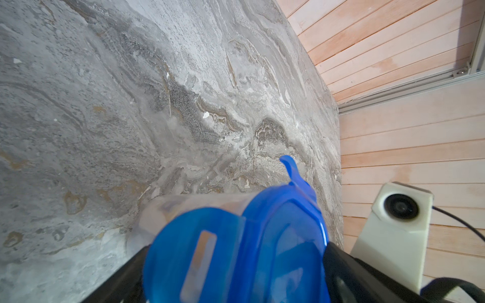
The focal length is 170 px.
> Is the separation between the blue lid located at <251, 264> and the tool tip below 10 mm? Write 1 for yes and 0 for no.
0
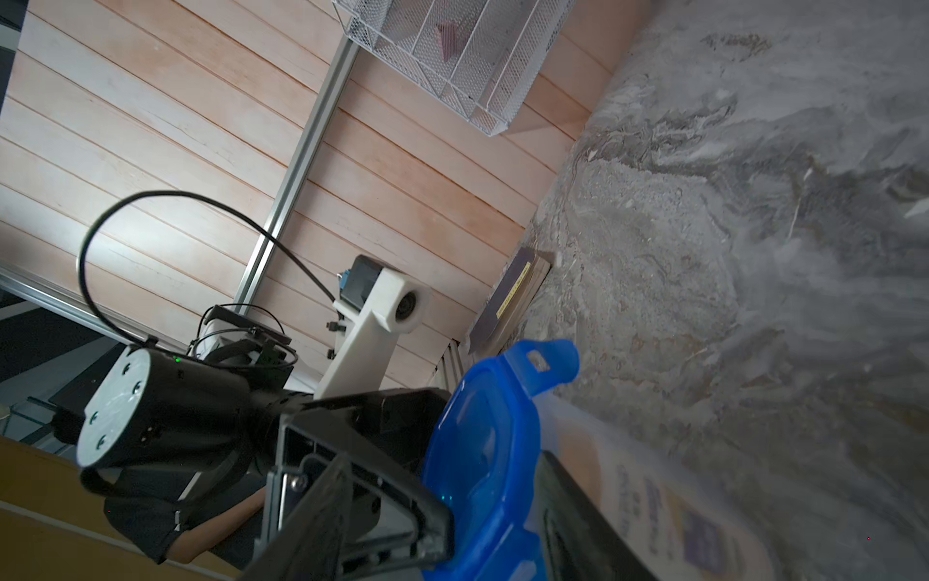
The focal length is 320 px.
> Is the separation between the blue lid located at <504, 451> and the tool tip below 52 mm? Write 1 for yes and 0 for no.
1
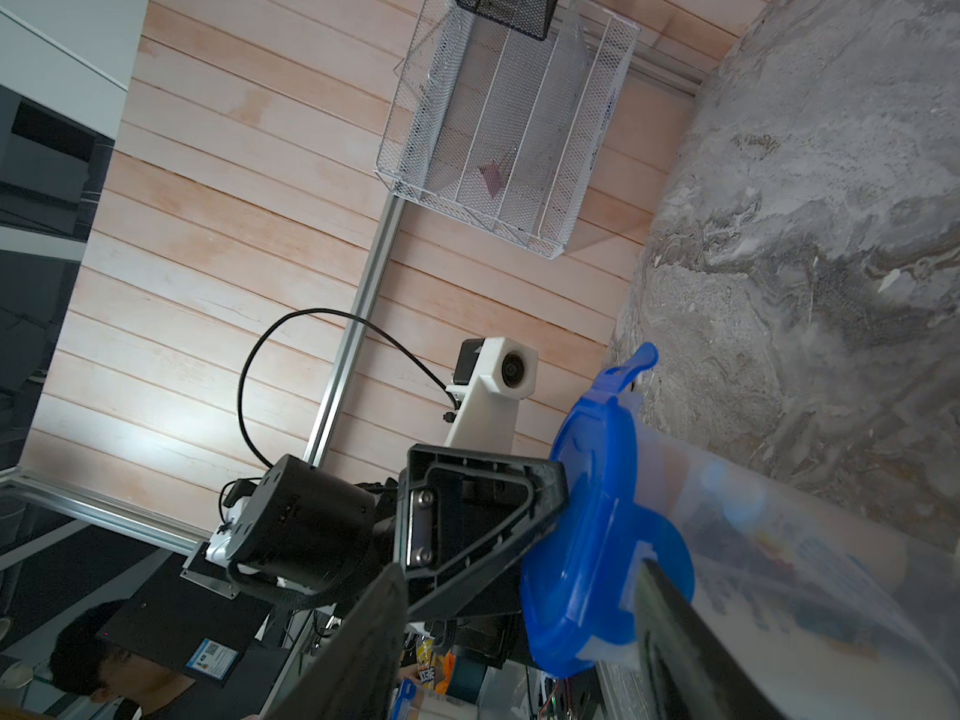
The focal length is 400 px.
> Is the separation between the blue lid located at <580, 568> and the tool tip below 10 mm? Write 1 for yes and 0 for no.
0
